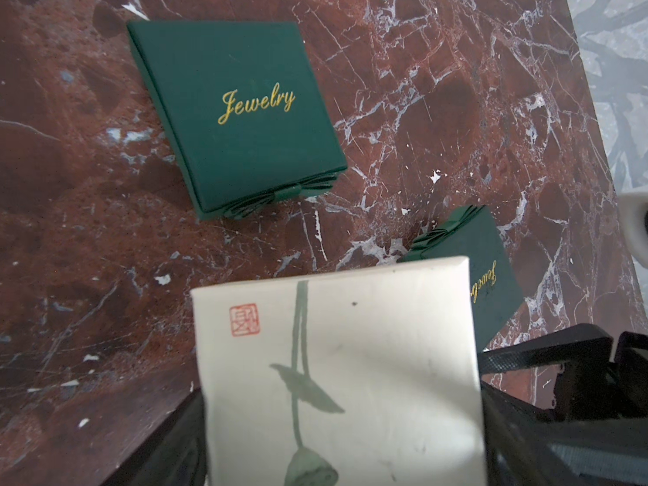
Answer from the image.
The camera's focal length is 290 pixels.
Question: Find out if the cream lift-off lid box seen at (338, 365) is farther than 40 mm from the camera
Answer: yes

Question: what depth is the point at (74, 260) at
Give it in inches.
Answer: 5.8 in

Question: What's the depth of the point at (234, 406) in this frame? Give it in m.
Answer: 0.091 m

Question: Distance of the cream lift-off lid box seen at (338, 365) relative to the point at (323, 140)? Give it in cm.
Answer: 12.2 cm

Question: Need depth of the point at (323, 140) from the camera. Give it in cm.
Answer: 17.0 cm

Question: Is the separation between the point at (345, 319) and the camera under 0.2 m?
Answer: yes

